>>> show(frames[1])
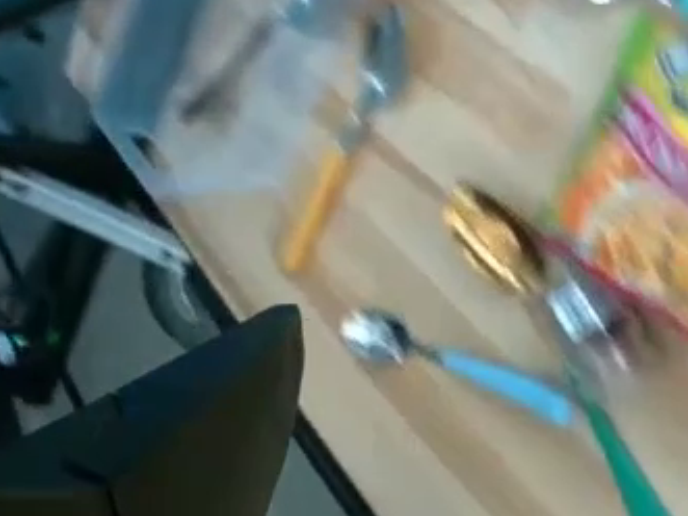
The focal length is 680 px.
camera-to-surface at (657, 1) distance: 287 mm
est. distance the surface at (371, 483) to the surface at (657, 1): 318 mm
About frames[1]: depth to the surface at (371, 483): 426 mm
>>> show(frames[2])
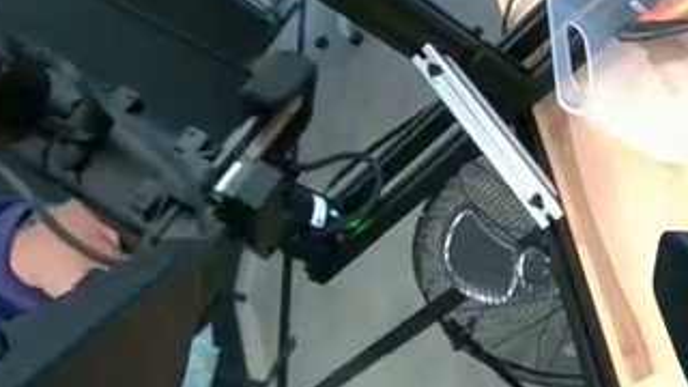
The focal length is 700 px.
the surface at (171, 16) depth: 3381 mm
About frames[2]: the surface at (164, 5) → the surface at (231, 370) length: 1825 mm
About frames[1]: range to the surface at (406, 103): 403 mm
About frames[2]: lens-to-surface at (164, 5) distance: 3395 mm
